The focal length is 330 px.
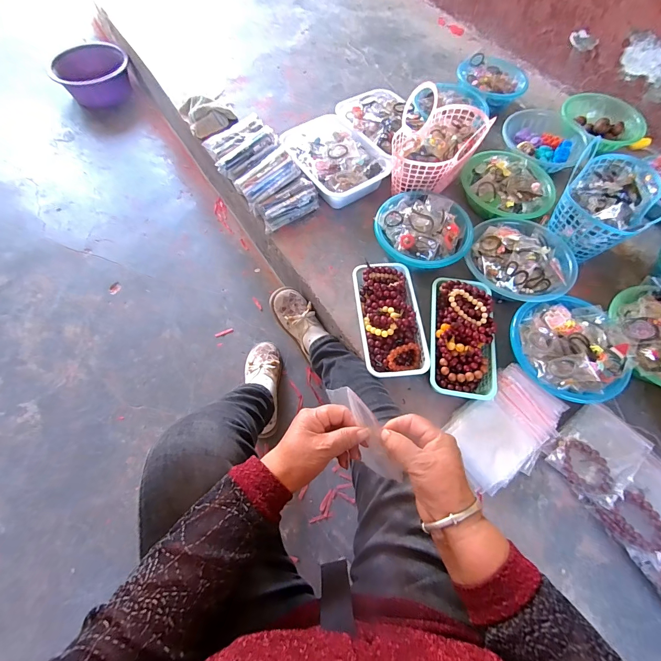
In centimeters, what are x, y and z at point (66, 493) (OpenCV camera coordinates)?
(-60.7, 37.4, 76.3)

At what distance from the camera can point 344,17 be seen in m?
1.366

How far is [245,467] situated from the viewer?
347 mm

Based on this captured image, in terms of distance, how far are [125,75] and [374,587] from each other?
6.005ft

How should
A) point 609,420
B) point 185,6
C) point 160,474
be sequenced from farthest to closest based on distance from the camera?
1. point 185,6
2. point 609,420
3. point 160,474

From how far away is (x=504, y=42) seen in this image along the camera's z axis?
128.5 cm

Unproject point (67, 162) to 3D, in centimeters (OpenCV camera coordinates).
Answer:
(-92.3, -59.2, 116.7)

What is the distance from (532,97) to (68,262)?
1.693 metres

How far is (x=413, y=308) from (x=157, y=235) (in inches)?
33.21

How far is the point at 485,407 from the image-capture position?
65.8cm

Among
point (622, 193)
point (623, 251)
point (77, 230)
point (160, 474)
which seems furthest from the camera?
point (77, 230)

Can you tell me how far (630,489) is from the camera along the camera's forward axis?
587mm

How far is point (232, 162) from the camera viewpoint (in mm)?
853

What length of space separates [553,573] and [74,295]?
130.6 centimetres

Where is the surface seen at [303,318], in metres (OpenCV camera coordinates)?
(-0.067, -0.030, 0.810)

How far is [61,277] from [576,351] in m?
1.323

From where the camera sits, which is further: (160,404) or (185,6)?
(185,6)

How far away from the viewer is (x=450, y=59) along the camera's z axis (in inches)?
50.56

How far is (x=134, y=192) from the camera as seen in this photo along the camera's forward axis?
1.132 metres

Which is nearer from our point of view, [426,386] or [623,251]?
[426,386]

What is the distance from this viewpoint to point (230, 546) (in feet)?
1.002

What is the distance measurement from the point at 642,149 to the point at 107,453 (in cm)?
176.8
